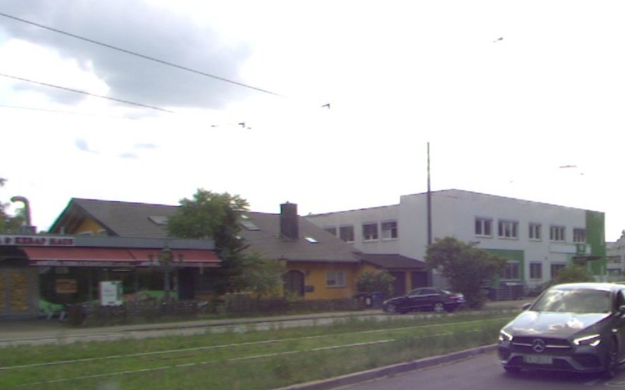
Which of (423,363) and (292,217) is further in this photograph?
(292,217)

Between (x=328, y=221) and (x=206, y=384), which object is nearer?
(x=206, y=384)

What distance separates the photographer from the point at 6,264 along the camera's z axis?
3670 cm

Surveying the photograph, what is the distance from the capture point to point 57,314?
36495 mm

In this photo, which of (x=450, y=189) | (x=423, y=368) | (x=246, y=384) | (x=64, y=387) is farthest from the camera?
(x=450, y=189)

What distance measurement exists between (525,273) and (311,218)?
22.6m

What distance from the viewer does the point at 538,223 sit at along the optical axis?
217 ft

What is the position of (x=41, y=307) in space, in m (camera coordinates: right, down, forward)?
(-12.94, 5.44, 36.22)

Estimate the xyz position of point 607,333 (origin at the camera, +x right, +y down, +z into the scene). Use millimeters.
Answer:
(4535, 2020, 9785)

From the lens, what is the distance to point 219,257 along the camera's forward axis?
40.0m

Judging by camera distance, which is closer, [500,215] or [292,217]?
[292,217]

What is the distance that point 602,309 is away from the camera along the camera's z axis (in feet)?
37.8

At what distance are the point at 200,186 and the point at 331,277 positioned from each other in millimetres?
13827

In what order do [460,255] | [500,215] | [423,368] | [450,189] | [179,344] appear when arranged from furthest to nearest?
1. [500,215]
2. [450,189]
3. [460,255]
4. [179,344]
5. [423,368]

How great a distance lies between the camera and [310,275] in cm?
5052

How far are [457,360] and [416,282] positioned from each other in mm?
42216

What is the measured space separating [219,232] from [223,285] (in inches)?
116

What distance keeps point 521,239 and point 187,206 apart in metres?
34.3

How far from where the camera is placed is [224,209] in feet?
136

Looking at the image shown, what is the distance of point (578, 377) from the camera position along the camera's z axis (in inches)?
397

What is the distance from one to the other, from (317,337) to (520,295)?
4048cm

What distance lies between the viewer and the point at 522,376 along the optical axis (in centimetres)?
1029

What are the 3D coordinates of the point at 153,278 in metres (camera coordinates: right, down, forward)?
(-9.49, 5.04, 44.20)
